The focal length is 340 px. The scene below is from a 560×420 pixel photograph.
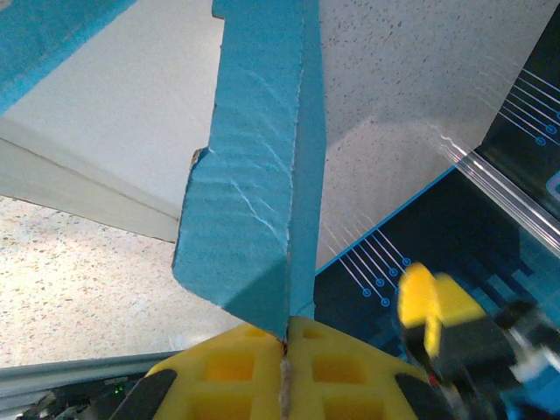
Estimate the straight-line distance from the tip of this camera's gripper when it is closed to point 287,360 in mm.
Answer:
27

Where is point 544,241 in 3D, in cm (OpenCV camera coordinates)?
(53.3, 6.4, 67.9)

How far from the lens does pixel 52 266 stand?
9.56 inches

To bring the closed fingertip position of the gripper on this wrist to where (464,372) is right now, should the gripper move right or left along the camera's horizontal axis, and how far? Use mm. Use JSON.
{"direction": "right", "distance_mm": 145}

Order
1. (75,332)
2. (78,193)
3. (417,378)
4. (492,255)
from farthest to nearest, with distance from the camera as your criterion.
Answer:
(492,255), (75,332), (78,193), (417,378)

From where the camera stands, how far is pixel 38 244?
8.68 inches

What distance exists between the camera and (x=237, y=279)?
0.07 m

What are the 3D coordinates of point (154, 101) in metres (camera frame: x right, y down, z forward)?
(-0.071, -0.061, 0.191)

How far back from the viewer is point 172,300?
0.41 metres

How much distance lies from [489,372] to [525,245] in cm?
54.9

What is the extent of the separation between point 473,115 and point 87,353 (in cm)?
63.6

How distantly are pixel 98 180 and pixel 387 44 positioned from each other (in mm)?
239

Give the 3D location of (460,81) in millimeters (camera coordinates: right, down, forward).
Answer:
(221, -156, 413)

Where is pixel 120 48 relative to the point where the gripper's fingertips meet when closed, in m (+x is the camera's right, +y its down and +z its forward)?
(-0.076, -0.110, 0.066)

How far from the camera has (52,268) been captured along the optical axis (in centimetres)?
24.4

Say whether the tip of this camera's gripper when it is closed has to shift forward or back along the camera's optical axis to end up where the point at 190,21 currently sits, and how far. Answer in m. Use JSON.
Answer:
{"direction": "forward", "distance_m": 0.075}

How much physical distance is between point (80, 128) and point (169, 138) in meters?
0.05

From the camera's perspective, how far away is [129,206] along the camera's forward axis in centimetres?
24.3

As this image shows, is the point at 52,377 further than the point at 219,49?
Yes

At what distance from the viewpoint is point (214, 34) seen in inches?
7.13

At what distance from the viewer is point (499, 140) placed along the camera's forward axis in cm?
65.9

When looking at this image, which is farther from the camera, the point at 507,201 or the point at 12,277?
the point at 507,201

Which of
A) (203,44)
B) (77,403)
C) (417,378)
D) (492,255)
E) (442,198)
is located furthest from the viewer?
(442,198)

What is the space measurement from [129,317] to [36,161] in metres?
0.25

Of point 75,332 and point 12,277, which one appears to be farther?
point 75,332

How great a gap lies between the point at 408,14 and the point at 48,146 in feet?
0.86

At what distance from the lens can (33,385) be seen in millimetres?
368
